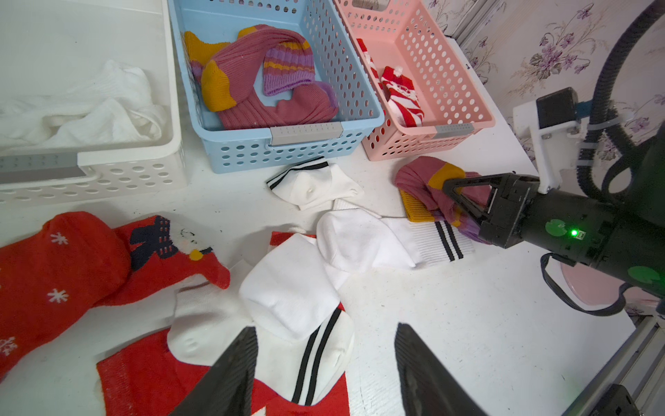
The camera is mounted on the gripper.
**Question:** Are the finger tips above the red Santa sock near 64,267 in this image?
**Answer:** No.

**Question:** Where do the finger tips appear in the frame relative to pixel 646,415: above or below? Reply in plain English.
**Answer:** In the frame, the finger tips are above pixel 646,415.

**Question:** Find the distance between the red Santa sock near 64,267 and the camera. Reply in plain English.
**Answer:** The camera is 0.182m from the red Santa sock near 64,267.

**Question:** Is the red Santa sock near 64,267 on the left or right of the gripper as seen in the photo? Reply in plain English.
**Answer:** Pretty sure it's left.

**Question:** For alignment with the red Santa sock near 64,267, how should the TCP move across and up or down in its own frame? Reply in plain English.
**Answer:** To center the red Santa sock near 64,267 on the tool axis, the gripper moves 0.206m to the left and 0.035m down.

